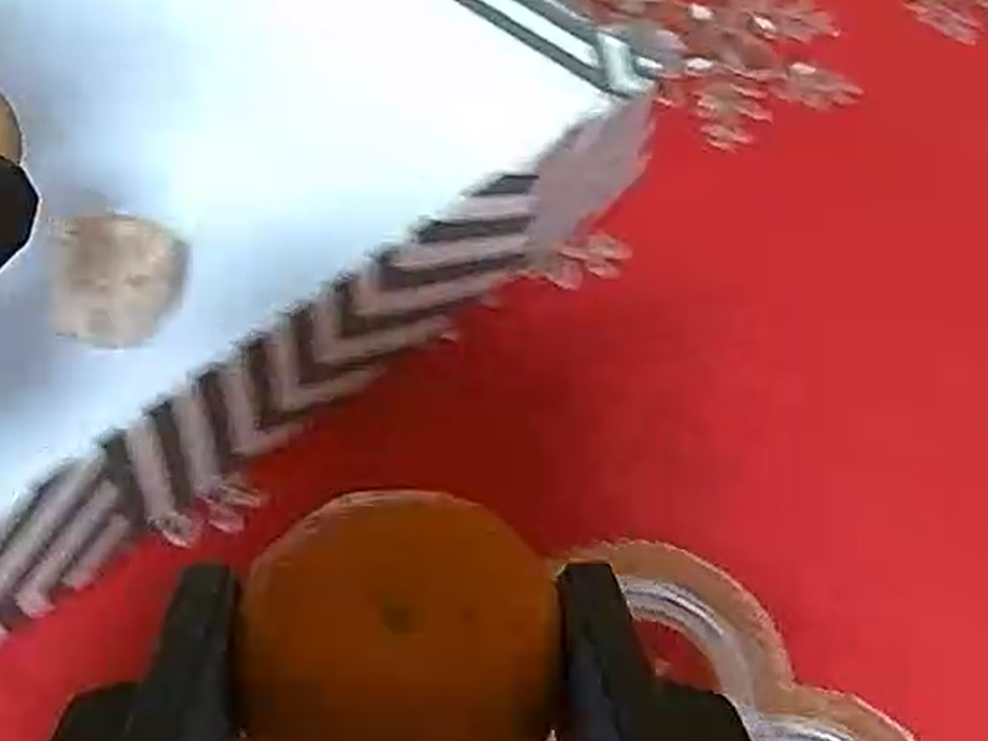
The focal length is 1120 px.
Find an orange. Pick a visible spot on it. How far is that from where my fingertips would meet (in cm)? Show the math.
Where the fingertips would meet: pixel (384, 621), depth ≈ 12.9 cm
Orange: pixel (396, 629), depth ≈ 10.2 cm
Forward = object depth − fingertip depth = 10.2 − 12.9 = -2.7 cm
Right of the fingertips ≈ 0.1 cm
Down from the fingertips ≈ -0.7 cm
Straight-line distance = √(forward² + right² + down²) = √((-2.7)² + 0.1² + (-0.7)²) = 2.8 cm
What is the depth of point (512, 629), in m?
0.105
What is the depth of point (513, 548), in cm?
11.1
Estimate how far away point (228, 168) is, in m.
0.271
